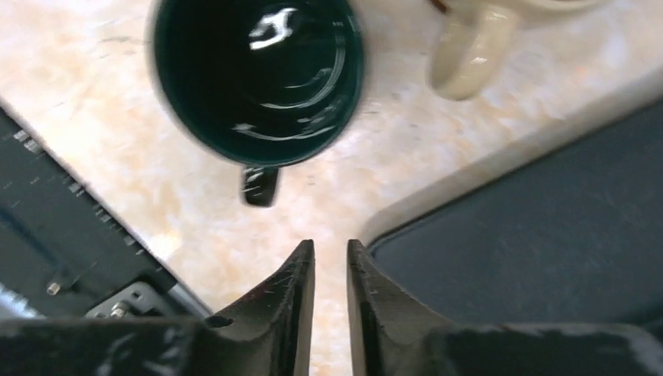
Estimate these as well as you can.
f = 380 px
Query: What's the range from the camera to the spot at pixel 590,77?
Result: 9.7 in or so.
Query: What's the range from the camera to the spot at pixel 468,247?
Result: 11.8 in or so.
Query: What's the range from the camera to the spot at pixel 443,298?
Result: 12.6 in or so.
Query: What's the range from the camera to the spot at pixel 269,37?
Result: 8.9 in or so.
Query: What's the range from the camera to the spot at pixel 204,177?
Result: 10.8 in or so.
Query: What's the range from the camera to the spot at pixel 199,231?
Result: 11.5 in or so.
